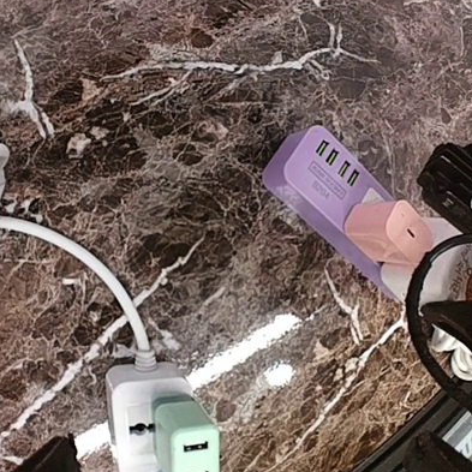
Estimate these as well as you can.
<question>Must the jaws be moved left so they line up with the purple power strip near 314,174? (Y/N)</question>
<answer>N.</answer>
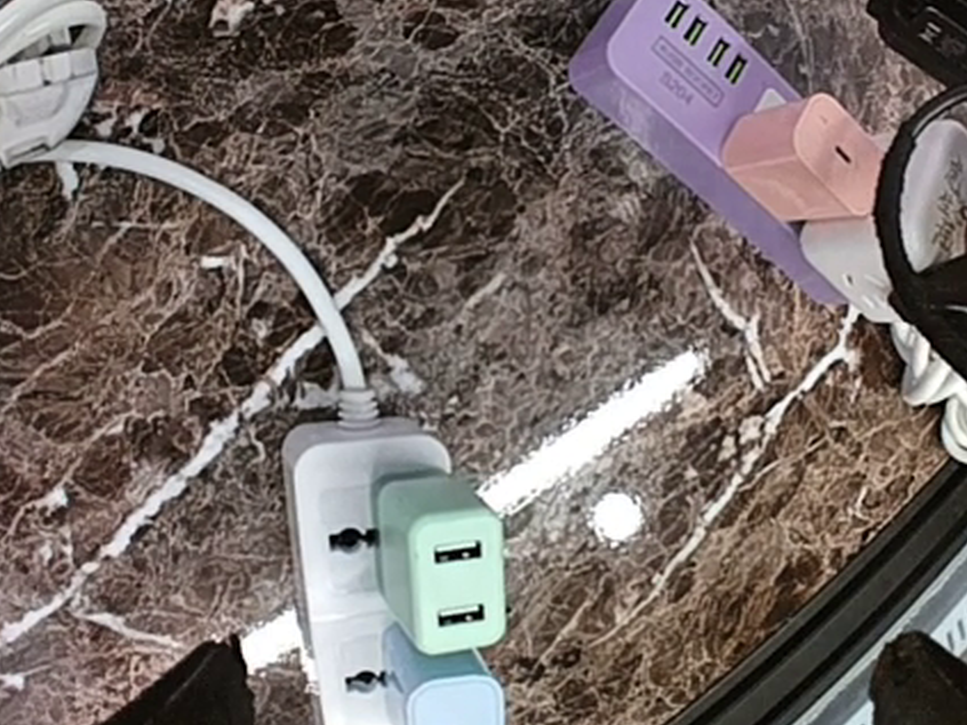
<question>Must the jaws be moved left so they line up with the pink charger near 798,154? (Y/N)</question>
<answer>N.</answer>
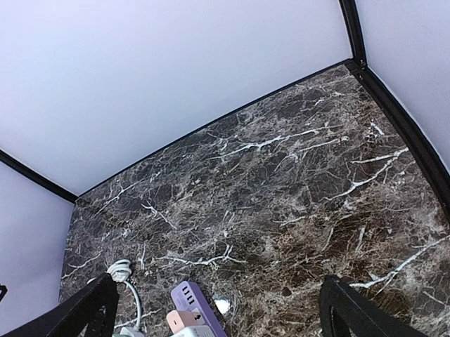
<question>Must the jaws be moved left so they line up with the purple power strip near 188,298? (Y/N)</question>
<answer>Y.</answer>
